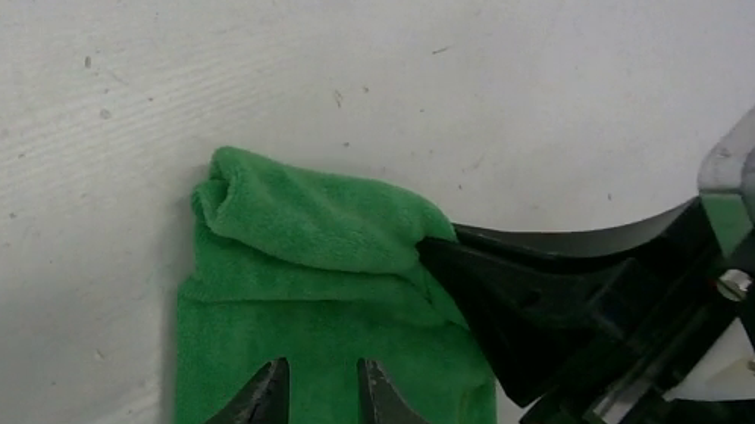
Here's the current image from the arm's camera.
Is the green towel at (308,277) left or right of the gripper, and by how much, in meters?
left 0.011 m
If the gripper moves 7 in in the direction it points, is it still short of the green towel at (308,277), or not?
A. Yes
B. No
B. No
